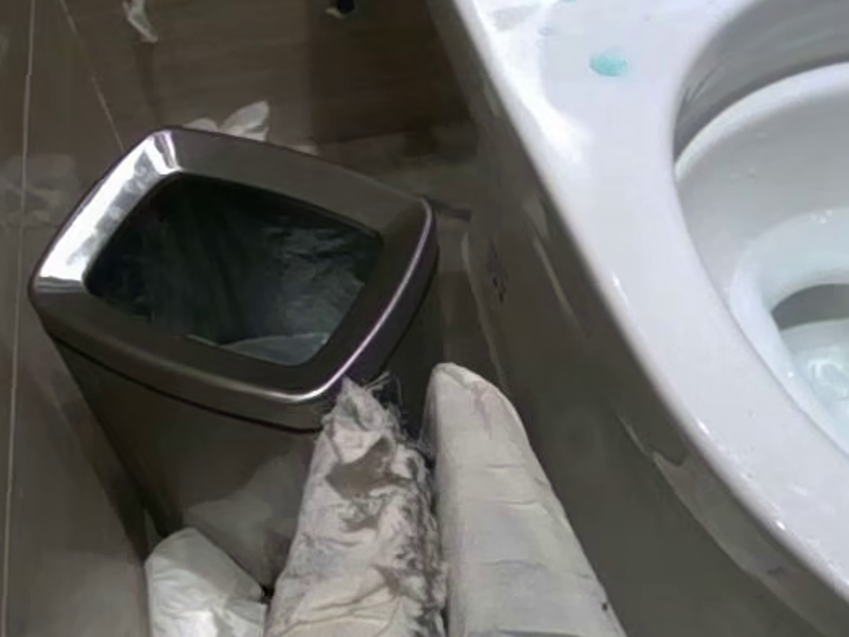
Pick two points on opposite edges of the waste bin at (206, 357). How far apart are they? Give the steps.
Real span ≈ 25.9 cm
Opposite edges: (120, 455), (367, 177)
Span in the image = √((367 - 120)² + (455 - 177)²) = 372 px
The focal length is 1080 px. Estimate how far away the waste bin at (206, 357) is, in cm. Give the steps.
Distance = focal length × real span / span in the image = 1080 × 25.9 / 372 = 75.2 cm
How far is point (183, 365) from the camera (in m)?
0.63
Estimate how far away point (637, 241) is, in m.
0.47
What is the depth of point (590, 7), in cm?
54.4
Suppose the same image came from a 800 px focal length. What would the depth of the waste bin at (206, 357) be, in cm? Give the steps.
Distance = focal length × real span / span in the image = 800 × 25.9 / 372 = 55.7 cm
